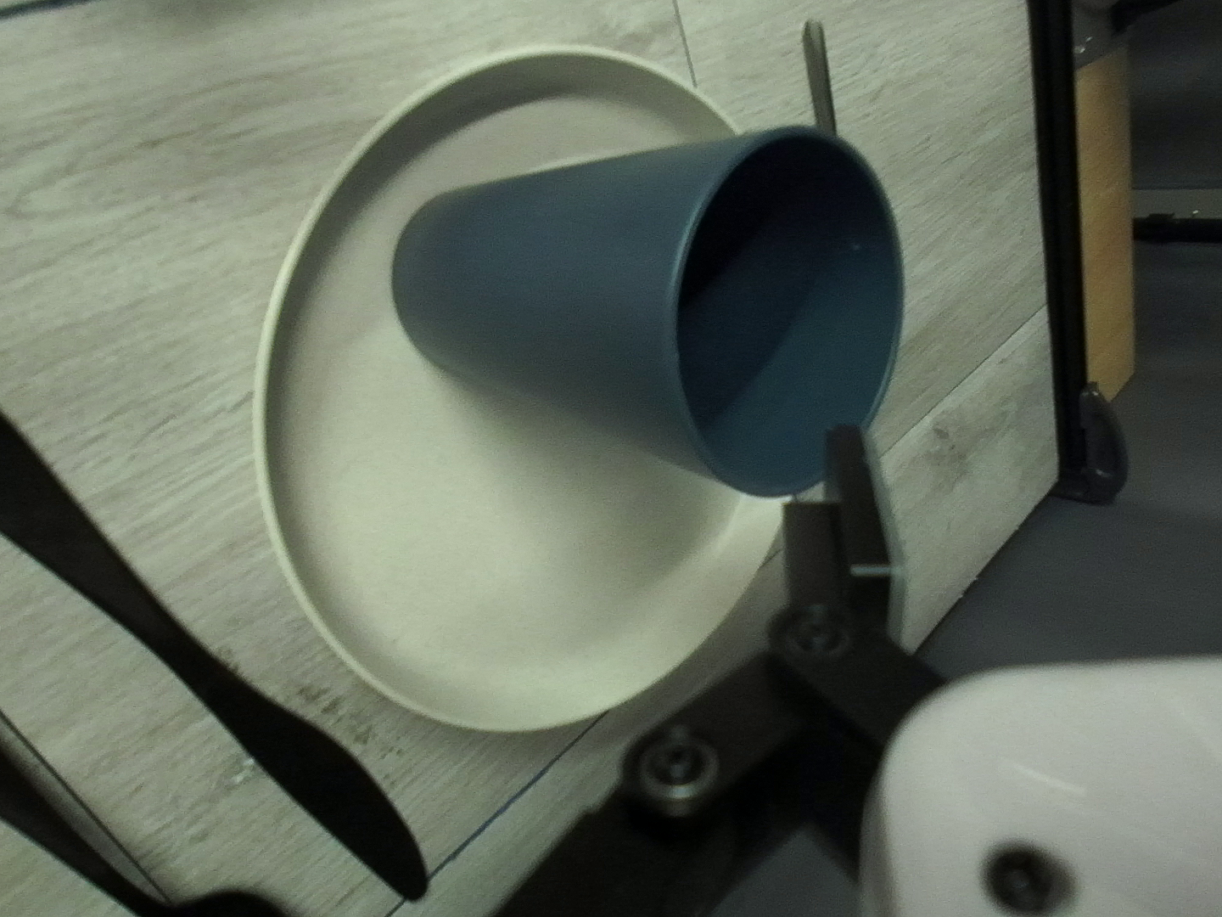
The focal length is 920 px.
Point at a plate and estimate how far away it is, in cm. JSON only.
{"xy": [519, 565], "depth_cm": 35.6}
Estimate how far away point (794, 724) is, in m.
0.105
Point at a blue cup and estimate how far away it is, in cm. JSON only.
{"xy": [661, 284], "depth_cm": 19.5}
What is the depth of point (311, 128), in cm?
27.4
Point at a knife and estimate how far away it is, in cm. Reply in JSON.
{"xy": [5, 485], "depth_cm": 23.5}
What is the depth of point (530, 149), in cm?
32.6
